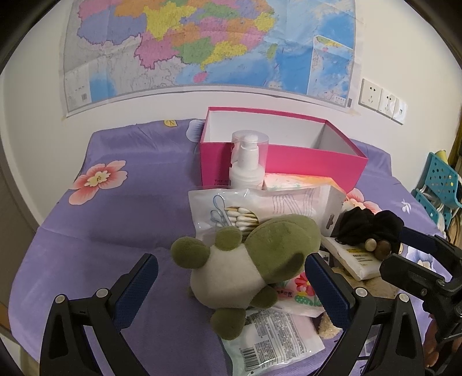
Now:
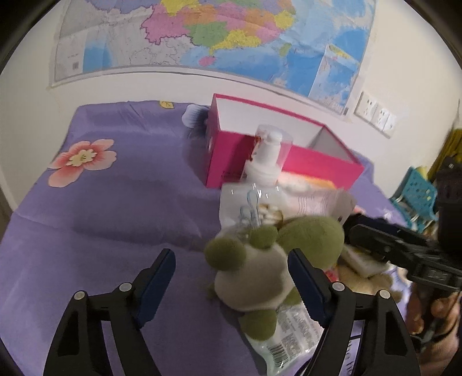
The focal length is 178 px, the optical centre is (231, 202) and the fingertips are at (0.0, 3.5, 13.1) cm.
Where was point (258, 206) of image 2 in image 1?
[227, 209]
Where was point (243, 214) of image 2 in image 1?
[214, 218]
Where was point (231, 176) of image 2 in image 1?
[223, 183]
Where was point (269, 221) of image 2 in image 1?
[242, 223]
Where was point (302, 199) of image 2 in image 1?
[278, 198]
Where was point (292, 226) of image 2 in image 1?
[260, 227]
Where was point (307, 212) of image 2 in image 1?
[287, 211]
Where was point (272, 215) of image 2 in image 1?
[243, 216]
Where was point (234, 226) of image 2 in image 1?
[210, 229]
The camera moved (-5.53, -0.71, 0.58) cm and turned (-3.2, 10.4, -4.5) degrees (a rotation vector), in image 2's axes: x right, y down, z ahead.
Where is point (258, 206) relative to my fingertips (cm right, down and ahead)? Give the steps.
Match in image 1: (227, 209)
Lens distortion: small
Corrected for the turn = (227, 209) rotated by (3.2, -10.4, 4.5) degrees = (194, 197)
Shift in x = 194 - 258 = -64 px
Pixels from centre = 194 - 231 = -37 px
Depth = (focal length × move right - pixels from centre × move ahead) / shift = (178 × (-5.53) - (-37) × 0.58) / (-64) = (-984.34 - (-21.46)) / (-64) = -962.88 / (-64) = 15.0 cm
Right of the camera = (x - centre x) × depth / focal length = (258 - 231) × 15.0 / 178 = 2.3 cm
Down from the camera = (y - centre y) × depth / focal length = (206 - 202) × 15.0 / 178 = 0.3 cm
From the fingertips = (right, down, depth) - fingertips = (2.3, 0.3, 15.0) - (0.0, 3.5, 13.1) = (2.3, -3.2, 1.9) cm
Between the fingers? no
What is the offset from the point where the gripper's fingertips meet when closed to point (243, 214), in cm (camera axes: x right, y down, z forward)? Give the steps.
Match in image 1: (214, 218)
Lens distortion: small
Corrected for the turn = (214, 218) rotated by (3.2, -10.4, 4.5) degrees = (180, 206)
Shift in x = 180 - 243 = -63 px
Pixels from centre = 180 - 231 = -51 px
Depth = (focal length × move right - pixels from centre × move ahead) / shift = (178 × (-5.53) - (-51) × 0.58) / (-63) = (-984.34 - (-29.58)) / (-63) = -954.76 / (-63) = 15.2 cm
Right of the camera = (x - centre x) × depth / focal length = (243 - 231) × 15.2 / 178 = 1.0 cm
Down from the camera = (y - centre y) × depth / focal length = (214 - 202) × 15.2 / 178 = 1.0 cm
From the fingertips = (right, down, depth) - fingertips = (1.0, 1.0, 15.2) - (0.0, 3.5, 13.1) = (1.0, -2.5, 2.1) cm
Between the fingers? no
